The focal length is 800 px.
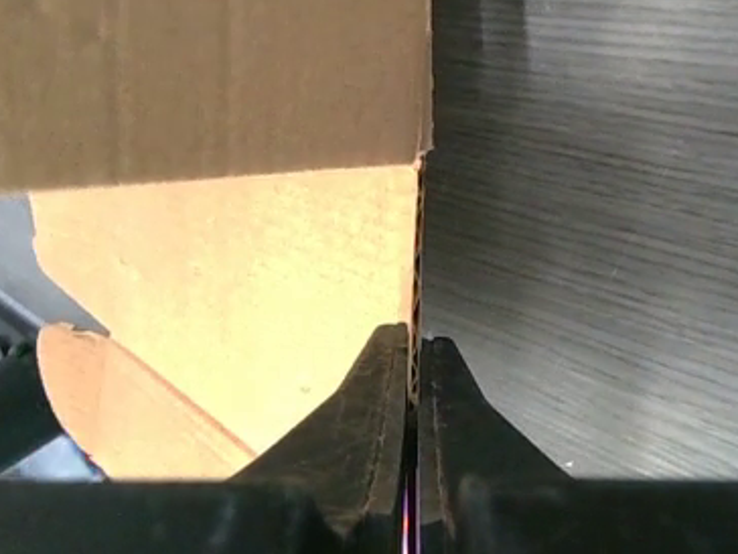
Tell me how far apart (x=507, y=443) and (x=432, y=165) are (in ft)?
0.346

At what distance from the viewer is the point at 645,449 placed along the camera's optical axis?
0.179m

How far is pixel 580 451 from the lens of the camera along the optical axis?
0.196 meters

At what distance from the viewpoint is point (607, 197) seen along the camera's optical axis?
153 millimetres

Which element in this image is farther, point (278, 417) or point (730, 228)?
point (278, 417)

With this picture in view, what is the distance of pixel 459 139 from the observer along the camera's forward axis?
17.5cm

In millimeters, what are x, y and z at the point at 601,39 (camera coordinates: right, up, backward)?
(41, 42, -137)

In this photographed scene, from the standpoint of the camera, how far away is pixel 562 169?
0.158 m

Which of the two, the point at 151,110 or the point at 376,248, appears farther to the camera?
the point at 376,248

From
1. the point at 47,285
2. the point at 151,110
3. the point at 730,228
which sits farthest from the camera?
the point at 47,285

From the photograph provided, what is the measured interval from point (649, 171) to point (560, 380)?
64 millimetres

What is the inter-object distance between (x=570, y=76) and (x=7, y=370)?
0.454 metres

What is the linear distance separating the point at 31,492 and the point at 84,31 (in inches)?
3.11

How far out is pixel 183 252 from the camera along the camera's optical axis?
0.245 m

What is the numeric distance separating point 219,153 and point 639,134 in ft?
0.246

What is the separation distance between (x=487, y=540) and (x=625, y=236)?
130 mm

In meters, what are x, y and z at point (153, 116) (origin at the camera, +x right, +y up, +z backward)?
(-0.029, 0.022, -0.109)

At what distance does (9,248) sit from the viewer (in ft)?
1.605

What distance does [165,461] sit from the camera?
27.9cm

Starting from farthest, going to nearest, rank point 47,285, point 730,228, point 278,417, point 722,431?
point 47,285 → point 278,417 → point 722,431 → point 730,228

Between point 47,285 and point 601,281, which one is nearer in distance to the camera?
point 601,281

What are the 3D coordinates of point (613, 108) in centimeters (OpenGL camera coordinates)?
(4.5, 3.1, -14.2)

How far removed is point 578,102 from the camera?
0.482 ft
